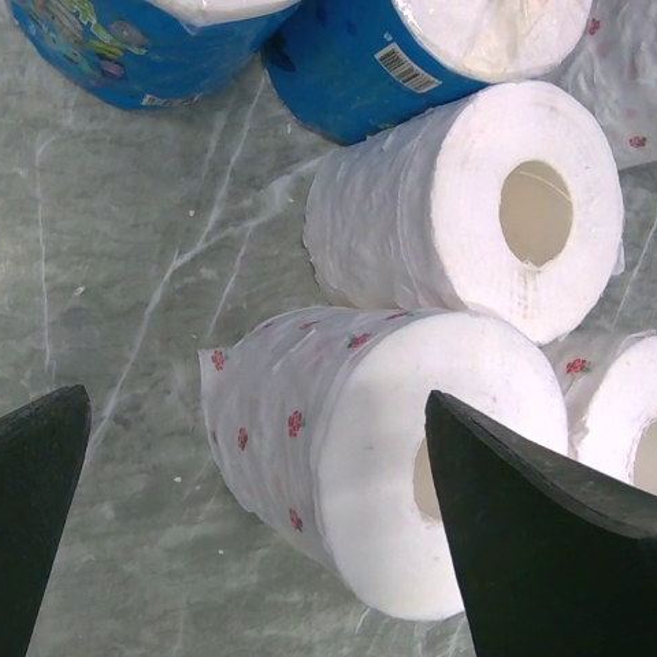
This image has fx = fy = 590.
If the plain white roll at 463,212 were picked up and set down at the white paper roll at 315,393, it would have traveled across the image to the left.
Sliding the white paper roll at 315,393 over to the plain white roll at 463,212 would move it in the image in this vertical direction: up.
